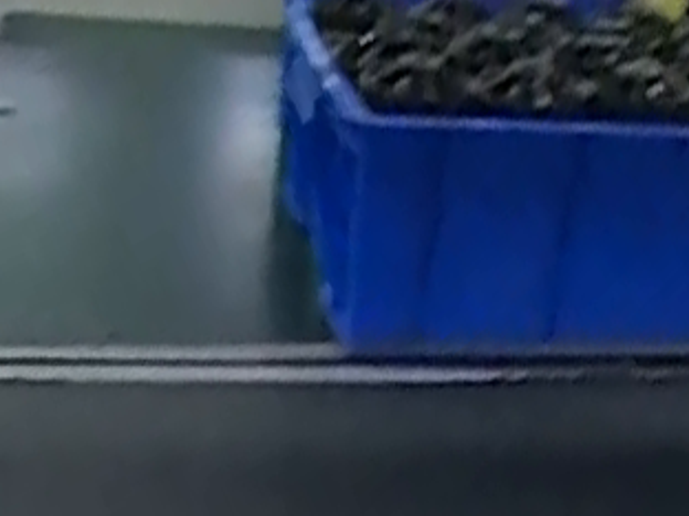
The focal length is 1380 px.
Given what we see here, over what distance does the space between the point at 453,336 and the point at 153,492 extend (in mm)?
375

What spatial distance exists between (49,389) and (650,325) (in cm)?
48.6

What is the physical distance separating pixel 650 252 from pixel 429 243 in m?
0.180

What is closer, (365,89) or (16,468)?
(16,468)

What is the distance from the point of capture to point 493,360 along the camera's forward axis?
3.360 feet

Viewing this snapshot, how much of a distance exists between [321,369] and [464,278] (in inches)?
7.15

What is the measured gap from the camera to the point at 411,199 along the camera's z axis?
1.079 metres

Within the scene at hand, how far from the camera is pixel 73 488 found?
0.819 meters

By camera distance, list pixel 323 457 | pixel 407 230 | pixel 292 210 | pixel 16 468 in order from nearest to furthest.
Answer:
pixel 16 468, pixel 323 457, pixel 407 230, pixel 292 210

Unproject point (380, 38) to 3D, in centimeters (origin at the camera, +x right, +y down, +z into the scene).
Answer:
(3.1, -18.7, 117.7)

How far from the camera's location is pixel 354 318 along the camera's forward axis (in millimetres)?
1130

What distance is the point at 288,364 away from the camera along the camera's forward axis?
3.306 ft

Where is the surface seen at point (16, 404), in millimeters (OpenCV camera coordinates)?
(-224, 101, 961)

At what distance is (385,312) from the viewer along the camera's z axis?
114.1 centimetres

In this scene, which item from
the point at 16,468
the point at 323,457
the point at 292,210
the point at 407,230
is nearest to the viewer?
the point at 16,468

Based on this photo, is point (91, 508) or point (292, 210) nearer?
point (91, 508)

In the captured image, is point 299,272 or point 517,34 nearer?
point 517,34

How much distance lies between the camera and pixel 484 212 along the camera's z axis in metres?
1.093

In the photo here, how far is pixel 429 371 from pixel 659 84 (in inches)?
11.73

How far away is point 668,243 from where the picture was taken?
3.609 ft

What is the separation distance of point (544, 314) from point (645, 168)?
161 mm

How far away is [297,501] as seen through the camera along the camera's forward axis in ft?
3.008

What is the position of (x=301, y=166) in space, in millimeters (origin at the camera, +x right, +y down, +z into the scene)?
(-43, -92, 1399)
